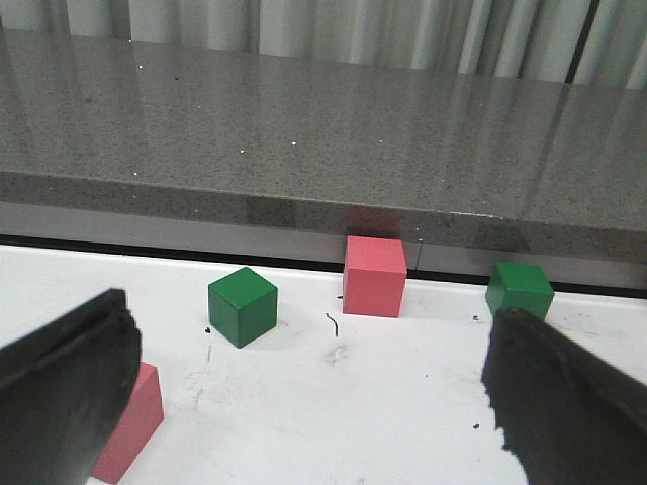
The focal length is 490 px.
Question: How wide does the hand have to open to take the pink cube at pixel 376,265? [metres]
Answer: 0.061m.

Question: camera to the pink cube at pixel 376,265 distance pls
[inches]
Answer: 19.5in.

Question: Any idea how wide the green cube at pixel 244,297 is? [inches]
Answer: 2.8in.

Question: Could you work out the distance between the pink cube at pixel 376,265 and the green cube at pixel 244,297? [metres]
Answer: 0.135m.

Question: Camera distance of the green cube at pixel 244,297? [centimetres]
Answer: 45.6cm.

